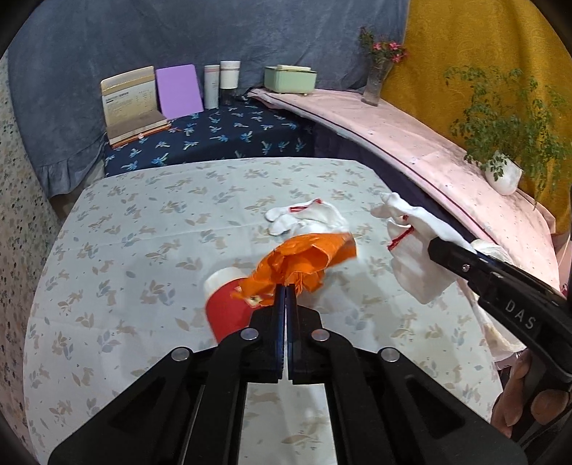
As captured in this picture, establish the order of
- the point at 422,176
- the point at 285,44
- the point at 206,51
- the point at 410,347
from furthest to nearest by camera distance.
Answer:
the point at 285,44
the point at 206,51
the point at 422,176
the point at 410,347

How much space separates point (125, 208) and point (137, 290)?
17.7 cm

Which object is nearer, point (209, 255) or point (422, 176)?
point (209, 255)

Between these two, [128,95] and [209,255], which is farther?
[128,95]

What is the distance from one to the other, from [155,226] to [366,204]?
1.155ft

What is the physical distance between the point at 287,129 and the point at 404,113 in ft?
2.522

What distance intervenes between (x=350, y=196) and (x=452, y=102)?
3.070 ft

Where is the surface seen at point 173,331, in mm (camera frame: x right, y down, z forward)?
(-118, 104, 197)

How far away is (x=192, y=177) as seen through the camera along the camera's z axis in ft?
1.261

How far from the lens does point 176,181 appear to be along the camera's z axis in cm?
37.3

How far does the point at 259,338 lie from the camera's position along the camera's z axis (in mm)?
75

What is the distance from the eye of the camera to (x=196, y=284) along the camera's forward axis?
241 mm

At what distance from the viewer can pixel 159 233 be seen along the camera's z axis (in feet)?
0.939

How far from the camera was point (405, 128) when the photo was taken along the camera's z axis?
73.7cm

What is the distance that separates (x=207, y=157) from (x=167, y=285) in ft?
1.384

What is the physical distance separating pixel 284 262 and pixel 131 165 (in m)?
0.529

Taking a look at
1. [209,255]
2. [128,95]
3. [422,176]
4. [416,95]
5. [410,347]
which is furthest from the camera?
[416,95]

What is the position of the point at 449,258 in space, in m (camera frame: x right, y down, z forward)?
(0.109, 0.017, 0.120)

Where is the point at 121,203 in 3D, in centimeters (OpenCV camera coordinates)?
(-29.7, -5.3, 32.3)

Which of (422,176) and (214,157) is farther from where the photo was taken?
(214,157)

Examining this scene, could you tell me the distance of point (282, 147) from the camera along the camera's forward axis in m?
0.742

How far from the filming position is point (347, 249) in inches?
6.28

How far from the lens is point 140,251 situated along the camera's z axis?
0.260 meters
